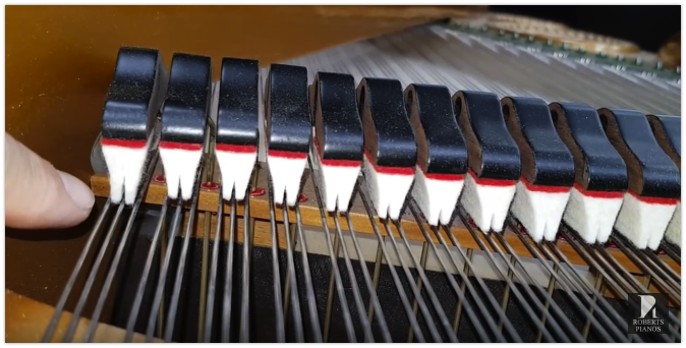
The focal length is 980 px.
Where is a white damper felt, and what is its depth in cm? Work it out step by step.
Location: (643, 221)
Endpoints: (617, 217), (667, 225)
Size in the image = √((667 − 617)² + (225 − 217)²) = 51 px
Physical size ≈ 1.4 cm
Depth = focal length × physical size / size in the image = 980 × 1.4 / 51 = 26.9 cm
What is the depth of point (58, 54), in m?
0.285
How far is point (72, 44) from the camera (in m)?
0.291
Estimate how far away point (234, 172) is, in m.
0.262
